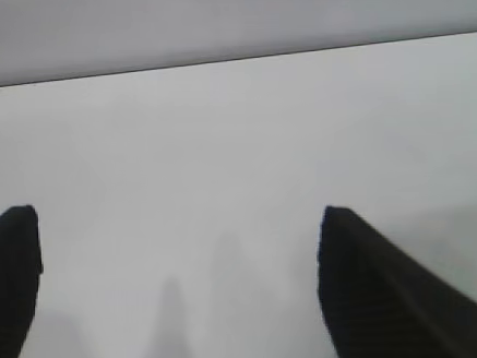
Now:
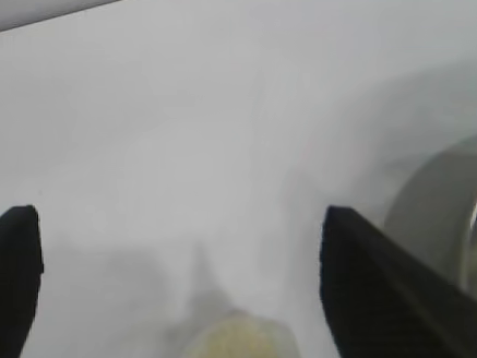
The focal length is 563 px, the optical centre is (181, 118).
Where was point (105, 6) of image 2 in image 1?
[63, 88]
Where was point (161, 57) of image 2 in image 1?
[121, 159]
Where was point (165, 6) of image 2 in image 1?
[134, 99]
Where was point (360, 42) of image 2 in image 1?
[355, 174]
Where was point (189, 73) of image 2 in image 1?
[152, 184]
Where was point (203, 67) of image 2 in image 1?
[170, 178]
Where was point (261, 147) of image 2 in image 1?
[230, 291]
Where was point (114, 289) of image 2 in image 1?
out of view
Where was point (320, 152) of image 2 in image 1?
[301, 306]
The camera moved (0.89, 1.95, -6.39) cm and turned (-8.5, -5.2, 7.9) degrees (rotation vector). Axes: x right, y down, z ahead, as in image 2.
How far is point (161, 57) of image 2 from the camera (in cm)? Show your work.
Match in image 1: (121, 159)
Lens distortion: small
Corrected for the turn = (121, 159) rotated by (8.5, 5.2, -7.9) degrees = (173, 80)
Parallax in y = 80 - 57 = 23 px
Pixels from centre = 80 - 118 = -38 px
Depth = (focal length * move down - pixels from centre * move ahead) / parallax = (563 * 1.95 - (-38) * (-6.39)) / 23 = (1097.85 - 242.82) / 23 = 855.03 / 23 = 37.2 cm
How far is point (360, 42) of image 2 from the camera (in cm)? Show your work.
Match in image 1: (355, 174)
Lens distortion: small
Corrected for the turn = (355, 174) rotated by (8.5, 5.2, -7.9) degrees = (413, 62)
Parallax in x = 413 - 360 = 53 px
Pixels from centre = 413 - 181 = 232 px
Depth = (focal length * move right - pixels from centre * move ahead) / parallax = (563 * 0.89 - 232 * (-6.39)) / 53 = (501.07 - (-1482.48)) / 53 = 1983.55 / 53 = 37.4 cm
